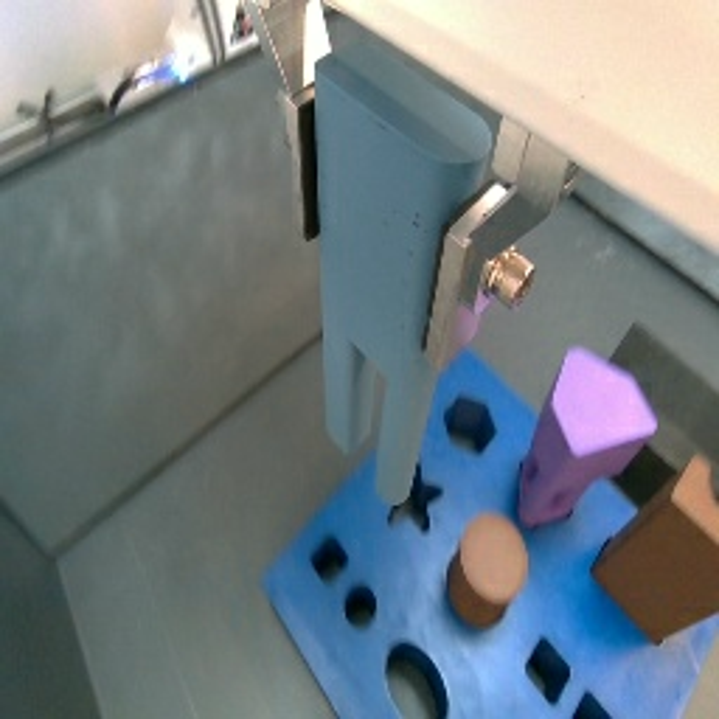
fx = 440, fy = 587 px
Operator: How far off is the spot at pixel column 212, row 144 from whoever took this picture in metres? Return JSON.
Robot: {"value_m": 0.404}
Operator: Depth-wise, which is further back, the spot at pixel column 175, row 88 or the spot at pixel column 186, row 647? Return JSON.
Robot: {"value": "spot at pixel column 175, row 88"}
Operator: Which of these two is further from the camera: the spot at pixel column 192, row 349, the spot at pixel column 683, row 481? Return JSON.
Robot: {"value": "spot at pixel column 192, row 349"}
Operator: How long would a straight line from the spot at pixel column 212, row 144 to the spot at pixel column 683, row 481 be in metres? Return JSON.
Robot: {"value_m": 0.403}
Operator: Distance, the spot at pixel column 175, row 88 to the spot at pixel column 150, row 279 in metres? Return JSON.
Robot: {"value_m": 0.133}
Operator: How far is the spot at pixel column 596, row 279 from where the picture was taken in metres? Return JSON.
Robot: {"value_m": 0.502}
